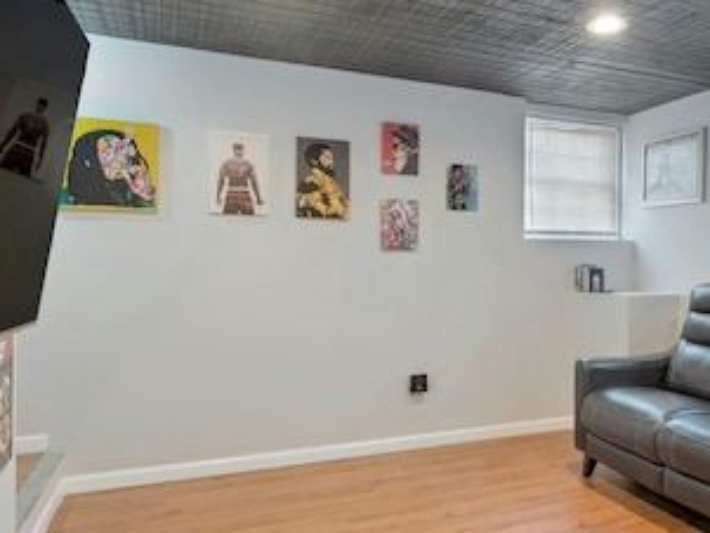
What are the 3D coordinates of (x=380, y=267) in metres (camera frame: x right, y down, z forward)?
(0.21, 0.01, 3.73)

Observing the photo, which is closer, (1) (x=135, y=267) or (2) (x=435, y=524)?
(2) (x=435, y=524)

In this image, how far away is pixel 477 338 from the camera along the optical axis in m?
3.89

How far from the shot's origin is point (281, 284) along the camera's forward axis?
3.59 metres

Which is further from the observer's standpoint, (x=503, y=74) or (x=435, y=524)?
(x=503, y=74)

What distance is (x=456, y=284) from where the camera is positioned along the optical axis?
3.86 m

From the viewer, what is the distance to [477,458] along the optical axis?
3470 mm

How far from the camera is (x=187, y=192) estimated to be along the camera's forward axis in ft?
11.4

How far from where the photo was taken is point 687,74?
331 cm

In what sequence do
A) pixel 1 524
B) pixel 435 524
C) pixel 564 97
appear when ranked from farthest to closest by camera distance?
pixel 564 97 → pixel 435 524 → pixel 1 524

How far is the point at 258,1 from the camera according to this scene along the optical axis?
2772mm

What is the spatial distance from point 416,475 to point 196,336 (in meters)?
1.44

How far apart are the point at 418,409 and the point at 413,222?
3.96 ft

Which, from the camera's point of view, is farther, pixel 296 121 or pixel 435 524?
pixel 296 121

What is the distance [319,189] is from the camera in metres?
3.61

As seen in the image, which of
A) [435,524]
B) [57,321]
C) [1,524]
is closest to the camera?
[1,524]

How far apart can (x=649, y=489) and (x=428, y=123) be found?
2513 mm

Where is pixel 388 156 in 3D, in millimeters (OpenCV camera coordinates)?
(252, -685, 3729)

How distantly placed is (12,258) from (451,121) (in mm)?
2830

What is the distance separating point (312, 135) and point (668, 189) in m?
2.47

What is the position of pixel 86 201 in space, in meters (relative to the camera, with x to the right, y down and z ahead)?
(-1.31, -0.33, 3.34)

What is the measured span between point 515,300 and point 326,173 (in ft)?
5.06

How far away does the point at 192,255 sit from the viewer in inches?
137
